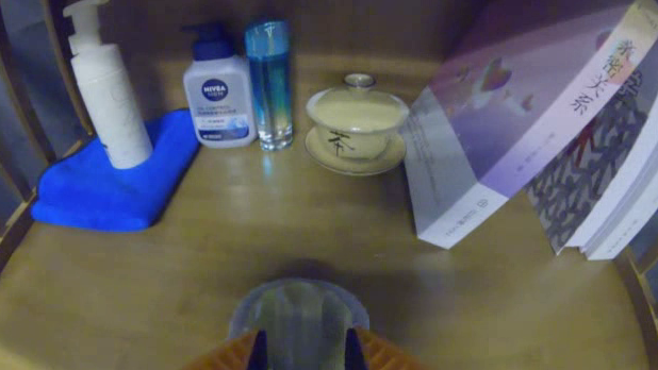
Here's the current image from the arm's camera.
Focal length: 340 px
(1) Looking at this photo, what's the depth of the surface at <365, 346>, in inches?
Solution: 4.8 inches
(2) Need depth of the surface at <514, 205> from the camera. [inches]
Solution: 10.2 inches
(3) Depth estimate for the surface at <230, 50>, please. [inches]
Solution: 10.0 inches
